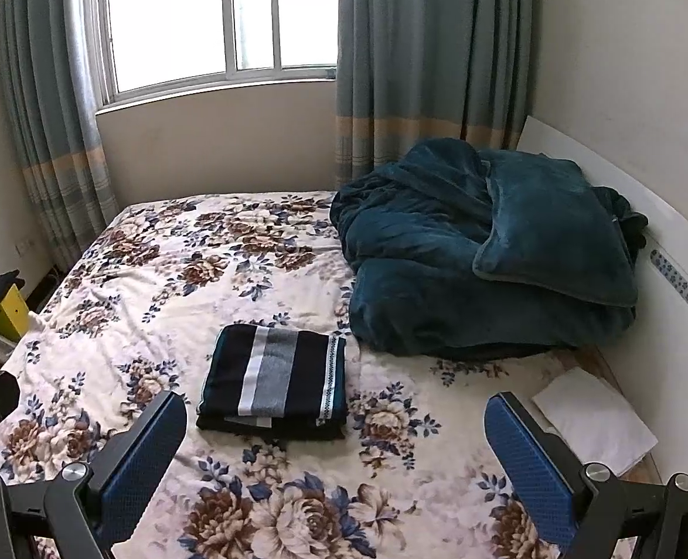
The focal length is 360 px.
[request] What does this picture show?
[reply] It shows a bed with a floral cover, a heaped teal blanket, a folded striped garment and a white cloth-like item, with my two gripper arms in the foreground.
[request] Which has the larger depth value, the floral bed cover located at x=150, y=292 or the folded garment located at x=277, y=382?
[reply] The floral bed cover.
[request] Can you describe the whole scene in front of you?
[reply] I'm facing a bed in a bedroom, with bedding and a folded striped item lying on its flower-patterned cover. A window with long grey curtains is at the back, and a white headboard runs along the right side. My blue-padded grippers reach in from the bottom of the view.
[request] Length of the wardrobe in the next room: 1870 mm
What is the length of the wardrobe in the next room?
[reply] The wardrobe in the next room is 1870 mm long.
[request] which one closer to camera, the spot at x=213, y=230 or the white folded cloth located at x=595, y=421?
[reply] The white folded cloth located at x=595, y=421.
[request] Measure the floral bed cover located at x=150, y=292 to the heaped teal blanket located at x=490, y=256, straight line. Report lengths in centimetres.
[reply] 105 cm.
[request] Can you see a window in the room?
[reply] Yes, behind the bed.
